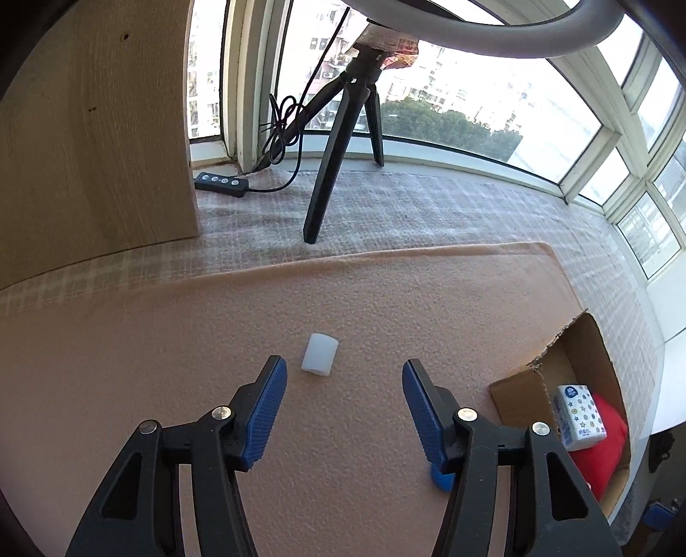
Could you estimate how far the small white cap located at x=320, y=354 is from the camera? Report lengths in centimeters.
Looks like 18.9 cm.
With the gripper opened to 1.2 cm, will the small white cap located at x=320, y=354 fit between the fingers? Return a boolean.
False
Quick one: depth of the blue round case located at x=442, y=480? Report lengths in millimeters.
Estimated at 154 mm.
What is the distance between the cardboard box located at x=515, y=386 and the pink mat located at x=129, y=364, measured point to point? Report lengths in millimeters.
Looks like 320 mm.
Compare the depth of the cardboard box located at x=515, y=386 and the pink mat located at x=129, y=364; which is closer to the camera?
The pink mat is closer to the camera.
